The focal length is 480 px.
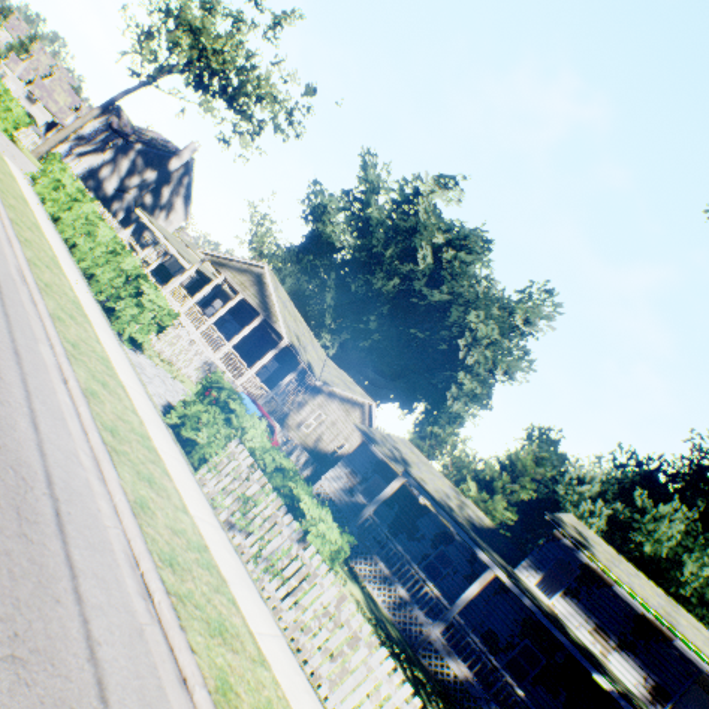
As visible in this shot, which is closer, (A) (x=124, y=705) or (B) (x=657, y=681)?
(A) (x=124, y=705)

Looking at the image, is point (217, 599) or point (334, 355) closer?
point (217, 599)

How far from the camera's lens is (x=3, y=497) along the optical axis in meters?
4.44

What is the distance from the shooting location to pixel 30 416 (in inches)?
236

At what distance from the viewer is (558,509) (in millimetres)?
42652

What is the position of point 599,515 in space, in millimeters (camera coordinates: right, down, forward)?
(19791, 13092, 42145)

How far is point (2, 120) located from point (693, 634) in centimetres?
4420

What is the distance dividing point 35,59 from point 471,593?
91.9m

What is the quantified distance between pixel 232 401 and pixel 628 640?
20.3 metres

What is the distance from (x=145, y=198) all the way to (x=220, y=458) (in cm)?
4506

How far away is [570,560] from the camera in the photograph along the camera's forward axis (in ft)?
76.2

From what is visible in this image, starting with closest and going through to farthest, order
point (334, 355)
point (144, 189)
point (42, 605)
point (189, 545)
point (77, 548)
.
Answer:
point (42, 605)
point (77, 548)
point (189, 545)
point (144, 189)
point (334, 355)

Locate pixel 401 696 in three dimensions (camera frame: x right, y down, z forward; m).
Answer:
(0.64, 4.97, 7.31)

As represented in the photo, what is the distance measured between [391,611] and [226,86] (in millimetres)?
40029

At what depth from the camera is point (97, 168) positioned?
4237 cm

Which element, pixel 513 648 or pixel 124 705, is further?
pixel 513 648

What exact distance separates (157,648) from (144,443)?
447 cm

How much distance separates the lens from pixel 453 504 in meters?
27.5

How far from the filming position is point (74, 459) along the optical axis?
245 inches

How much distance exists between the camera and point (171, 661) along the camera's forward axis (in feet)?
16.5

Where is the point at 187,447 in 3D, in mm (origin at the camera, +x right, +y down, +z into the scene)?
(-3907, 2156, 10871)

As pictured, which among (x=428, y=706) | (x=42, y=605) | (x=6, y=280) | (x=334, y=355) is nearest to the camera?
(x=42, y=605)

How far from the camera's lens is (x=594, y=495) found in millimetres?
42408
